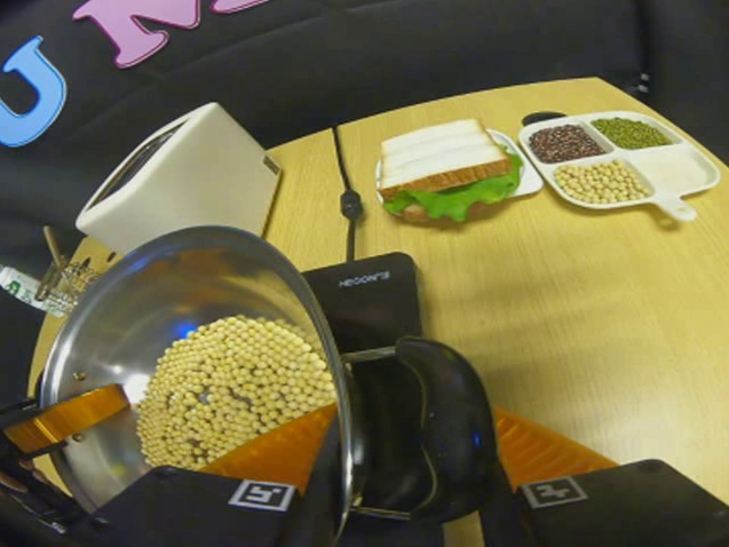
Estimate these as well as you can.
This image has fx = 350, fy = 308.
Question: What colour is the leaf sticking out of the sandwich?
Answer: Bright green

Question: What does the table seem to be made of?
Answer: The table seems to be made of light-coloured wood.

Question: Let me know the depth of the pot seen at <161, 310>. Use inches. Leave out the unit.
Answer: 9.0

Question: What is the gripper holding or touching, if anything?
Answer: The gripper is holding a metal pot by its black handle.

